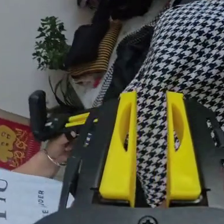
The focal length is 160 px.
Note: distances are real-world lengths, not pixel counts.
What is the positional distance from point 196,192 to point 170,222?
0.065 feet

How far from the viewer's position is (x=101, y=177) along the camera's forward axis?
0.236ft

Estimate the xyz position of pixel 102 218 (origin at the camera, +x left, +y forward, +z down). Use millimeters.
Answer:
(5, 50, 37)

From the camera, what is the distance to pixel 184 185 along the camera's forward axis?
0.060 metres

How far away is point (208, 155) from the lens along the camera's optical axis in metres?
0.068

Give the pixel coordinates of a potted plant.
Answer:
(51,43)

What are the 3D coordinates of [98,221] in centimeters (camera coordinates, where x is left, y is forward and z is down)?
(0.6, 5.0, 3.7)

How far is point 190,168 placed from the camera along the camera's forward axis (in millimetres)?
66

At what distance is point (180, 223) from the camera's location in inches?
1.72

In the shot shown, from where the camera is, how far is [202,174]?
0.062 meters

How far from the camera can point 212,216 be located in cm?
4.2

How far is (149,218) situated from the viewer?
48 mm
